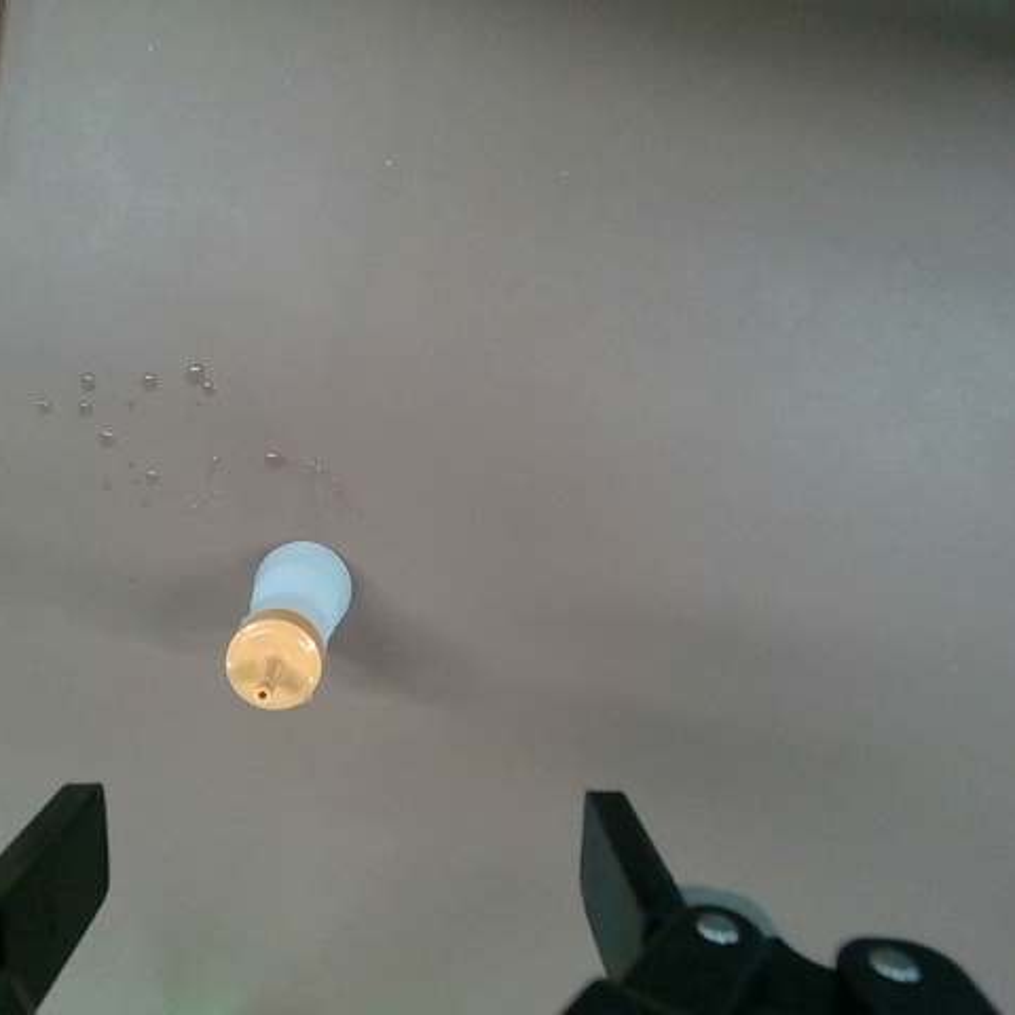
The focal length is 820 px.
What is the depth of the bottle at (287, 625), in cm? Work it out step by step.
Real size ≈ 4.8 cm
Opposite edges: (249, 610), (326, 640)
Apparent size = √((326 − 249)² + (640 − 610)²) = 83 px
Distance from the camera = focal length × real size / apparent size = 820 × 4.8 / 83 = 47.4 cm
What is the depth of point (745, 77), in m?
0.54
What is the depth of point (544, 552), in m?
0.60
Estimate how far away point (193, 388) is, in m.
0.58
